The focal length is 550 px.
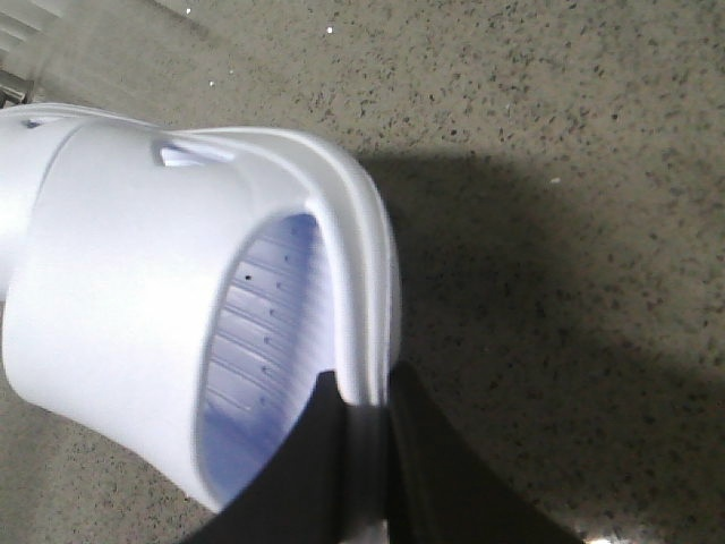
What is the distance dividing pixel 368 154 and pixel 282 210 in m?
0.14

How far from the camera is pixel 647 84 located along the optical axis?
177 millimetres

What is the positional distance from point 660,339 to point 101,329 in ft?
0.47

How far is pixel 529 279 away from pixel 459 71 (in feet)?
0.34

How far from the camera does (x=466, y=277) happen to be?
0.20 m

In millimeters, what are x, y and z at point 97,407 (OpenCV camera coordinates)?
(-64, 35, 132)

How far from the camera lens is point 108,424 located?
0.13 metres

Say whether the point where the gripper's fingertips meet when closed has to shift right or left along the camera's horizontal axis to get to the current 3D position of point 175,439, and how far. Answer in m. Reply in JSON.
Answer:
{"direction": "left", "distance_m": 0.043}

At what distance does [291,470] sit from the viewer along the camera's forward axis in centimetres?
7.7

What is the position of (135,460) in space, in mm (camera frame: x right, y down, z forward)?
(-138, 119, 334)

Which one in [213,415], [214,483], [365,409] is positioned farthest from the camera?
[213,415]

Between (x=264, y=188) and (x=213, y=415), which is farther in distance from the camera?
(x=213, y=415)

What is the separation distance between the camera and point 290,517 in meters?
0.07

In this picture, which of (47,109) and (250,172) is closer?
(250,172)

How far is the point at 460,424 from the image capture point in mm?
186

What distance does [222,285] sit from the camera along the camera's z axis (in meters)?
0.12

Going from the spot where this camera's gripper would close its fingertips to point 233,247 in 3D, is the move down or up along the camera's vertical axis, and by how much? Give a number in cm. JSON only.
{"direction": "up", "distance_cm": 3.5}

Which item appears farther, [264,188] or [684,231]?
[684,231]

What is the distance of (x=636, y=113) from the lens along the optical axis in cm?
17.6

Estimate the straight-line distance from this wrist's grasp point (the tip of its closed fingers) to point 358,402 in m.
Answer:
0.02

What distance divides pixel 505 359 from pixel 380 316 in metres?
0.09

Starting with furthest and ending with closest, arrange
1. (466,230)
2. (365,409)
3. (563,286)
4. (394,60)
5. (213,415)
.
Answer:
(394,60), (466,230), (563,286), (213,415), (365,409)

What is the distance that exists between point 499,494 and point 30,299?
120 millimetres

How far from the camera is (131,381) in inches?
4.97

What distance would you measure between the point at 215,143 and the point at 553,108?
12.0 centimetres

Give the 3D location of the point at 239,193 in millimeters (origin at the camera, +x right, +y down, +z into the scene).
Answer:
(-30, -16, 130)

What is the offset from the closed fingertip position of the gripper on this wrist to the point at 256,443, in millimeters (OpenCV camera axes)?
(-30, 16, 29)
